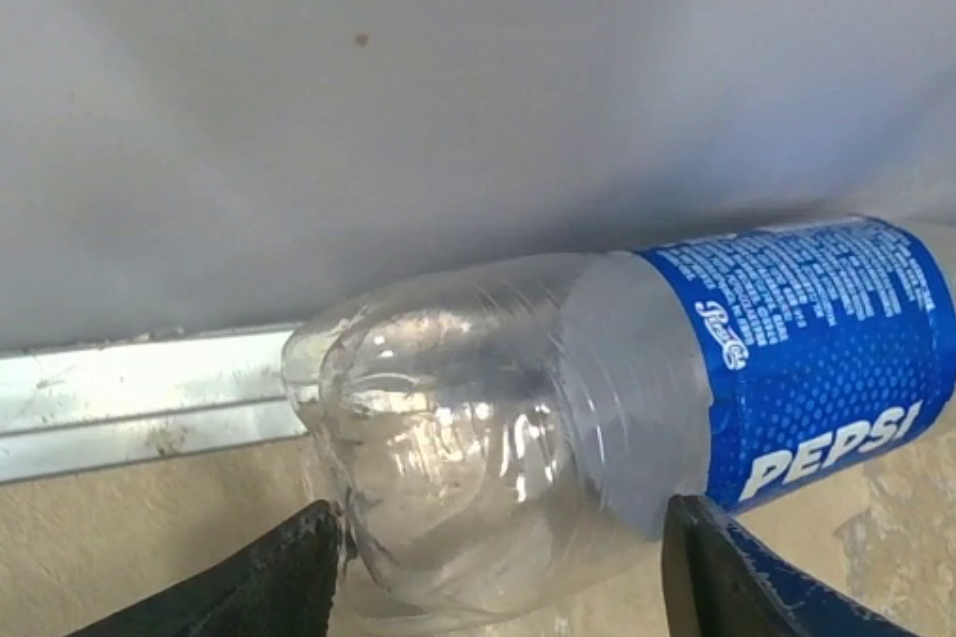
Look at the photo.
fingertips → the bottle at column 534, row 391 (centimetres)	2.4
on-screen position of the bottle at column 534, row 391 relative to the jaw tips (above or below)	above
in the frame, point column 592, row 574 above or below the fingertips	below
